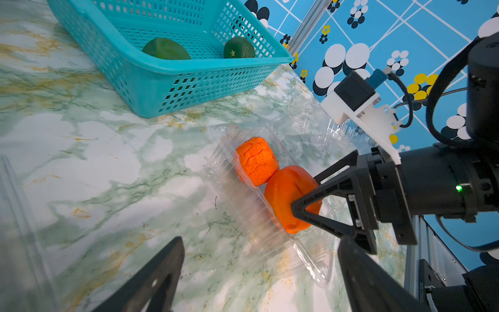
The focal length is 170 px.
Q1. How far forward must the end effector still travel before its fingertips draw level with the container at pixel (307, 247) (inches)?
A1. 4.1 inches

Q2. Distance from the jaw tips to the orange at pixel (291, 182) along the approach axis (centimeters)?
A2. 12.1 centimeters

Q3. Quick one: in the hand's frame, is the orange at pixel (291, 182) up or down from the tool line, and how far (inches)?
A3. Down: 2.1 inches

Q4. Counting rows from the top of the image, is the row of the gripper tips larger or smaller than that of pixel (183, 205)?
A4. Larger

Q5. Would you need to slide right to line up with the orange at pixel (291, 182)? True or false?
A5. True

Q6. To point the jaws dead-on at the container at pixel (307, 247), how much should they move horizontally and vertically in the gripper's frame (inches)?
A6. Right: 2.9 inches and down: 6.0 inches

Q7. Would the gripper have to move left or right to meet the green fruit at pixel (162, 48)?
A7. Left

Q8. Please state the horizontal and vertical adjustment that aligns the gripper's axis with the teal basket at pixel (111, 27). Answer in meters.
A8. Left: 0.117 meters and up: 0.104 meters

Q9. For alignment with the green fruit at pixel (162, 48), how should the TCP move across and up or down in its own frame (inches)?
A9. Left: 4.9 inches and up: 3.6 inches

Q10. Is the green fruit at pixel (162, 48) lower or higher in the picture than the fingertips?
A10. Higher

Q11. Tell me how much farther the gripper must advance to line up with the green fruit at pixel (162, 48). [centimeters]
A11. 19.2 centimeters

